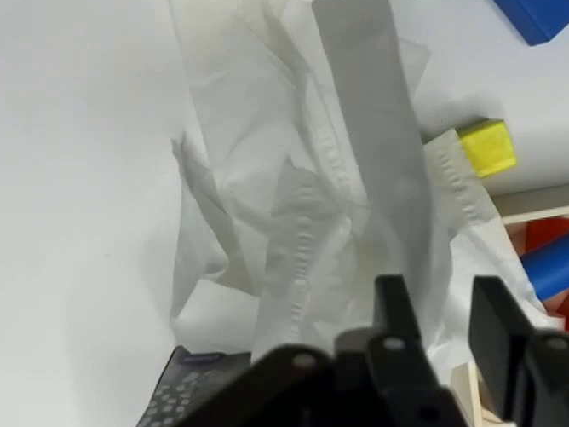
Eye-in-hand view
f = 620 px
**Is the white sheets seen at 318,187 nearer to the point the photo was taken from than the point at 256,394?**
no

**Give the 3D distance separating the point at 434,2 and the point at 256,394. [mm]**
341 millimeters

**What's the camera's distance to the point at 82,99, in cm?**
40.9 centimeters

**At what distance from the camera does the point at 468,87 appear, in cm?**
39.9 centimeters

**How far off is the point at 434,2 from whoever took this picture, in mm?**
392 millimeters

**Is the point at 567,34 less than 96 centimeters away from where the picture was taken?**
yes

